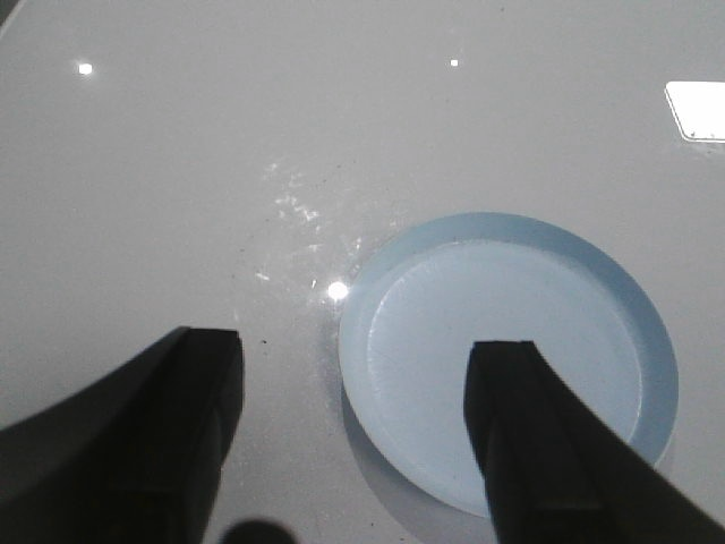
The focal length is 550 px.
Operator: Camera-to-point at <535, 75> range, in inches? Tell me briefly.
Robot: The point at <535, 75> sits 18.5 inches from the camera.
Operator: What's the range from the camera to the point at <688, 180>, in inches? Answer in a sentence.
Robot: In camera coordinates, the point at <688, 180> has a depth of 15.8 inches.
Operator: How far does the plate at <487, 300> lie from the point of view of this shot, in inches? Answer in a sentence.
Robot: The estimated depth of the plate at <487, 300> from the camera is 13.6 inches.
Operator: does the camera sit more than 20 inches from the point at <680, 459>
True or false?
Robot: False
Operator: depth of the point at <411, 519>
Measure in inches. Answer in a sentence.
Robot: Judging by eye, the point at <411, 519> is 10.8 inches from the camera.
